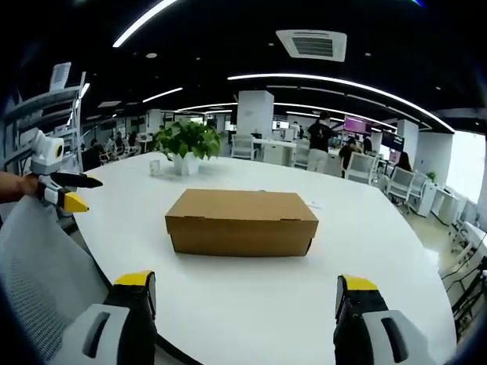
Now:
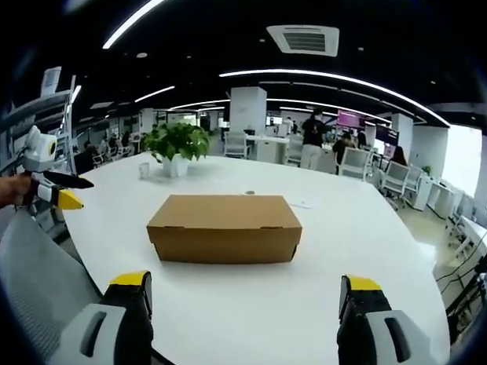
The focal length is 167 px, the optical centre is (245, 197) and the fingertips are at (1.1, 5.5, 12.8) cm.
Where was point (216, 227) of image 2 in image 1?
[236, 217]
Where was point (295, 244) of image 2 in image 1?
[311, 238]
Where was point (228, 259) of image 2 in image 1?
[244, 252]
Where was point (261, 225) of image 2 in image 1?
[280, 217]
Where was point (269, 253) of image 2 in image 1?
[284, 247]
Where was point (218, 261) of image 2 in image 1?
[234, 254]
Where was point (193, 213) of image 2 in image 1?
[212, 205]
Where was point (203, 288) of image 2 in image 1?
[220, 280]
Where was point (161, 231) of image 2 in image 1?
[180, 221]
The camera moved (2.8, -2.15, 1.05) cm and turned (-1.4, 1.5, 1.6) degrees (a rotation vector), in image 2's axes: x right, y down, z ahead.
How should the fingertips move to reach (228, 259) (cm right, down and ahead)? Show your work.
Match in image 1: (244, 252)
Lens distortion: too large to triangulate
Depth ≈ 31.9 cm
Right of the camera ≈ -3.5 cm
Down from the camera ≈ 12.4 cm
Offset = (right, down, depth) - fingertips = (-3.5, 12.4, 31.9) - (1.1, 5.5, 12.8) = (-4.6, 6.9, 19.1) cm
Between the fingers? no
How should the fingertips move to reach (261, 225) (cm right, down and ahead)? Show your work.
Match in image 1: (280, 217)
Lens distortion: small
Without the rotation = (280, 217) rotated by (1.4, -1.5, -1.6) degrees = (276, 212)
Parallax in x = 276 - 261 = 15 px
Pixels from centre = 276 - 245 = 31 px
Depth = (focal length * move right - pixels from centre * move ahead) / parallax = (167 * 2.8 - 31 * 1.05) / 15 = (467.6 - 32.55) / 15 = 435.05 / 15 = 29.0 cm
Right of the camera = (x - centre x) * depth / focal length = (261 - 245) * 29.0 / 167 = 2.8 cm
Down from the camera = (y - centre y) * depth / focal length = (225 - 197) * 29.0 / 167 = 4.9 cm
Offset = (right, down, depth) - fingertips = (2.8, 4.9, 29.0) - (1.1, 5.5, 12.8) = (1.7, -0.6, 16.2) cm
Between the fingers? no
